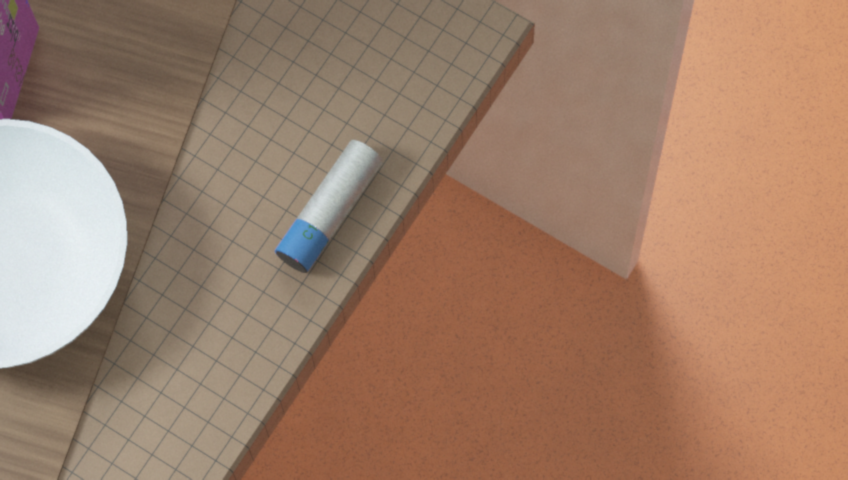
Point (17,65) or point (675,172): which one is nearer the camera? Answer in a sentence.
Of point (17,65) and point (675,172), the camera is closer to point (17,65).

Point (434,211) or the battery at (328,206): which one is nearer the camera? Answer in a sentence.
Of point (434,211) and the battery at (328,206), the camera is closer to the battery at (328,206).

Point (550,226) or point (46,173): which one is nearer the camera? Answer in a sentence.
Of point (550,226) and point (46,173), the camera is closer to point (46,173).

Point (543,313) or point (317,198): which one is nearer the camera? Answer in a sentence.
Of point (543,313) and point (317,198), the camera is closer to point (317,198).

What is the distance between the battery at (328,206) and point (17,65), measured point to point? Answer in a sentence.
Taking depth into account, the battery at (328,206) and point (17,65) are 0.16 m apart.

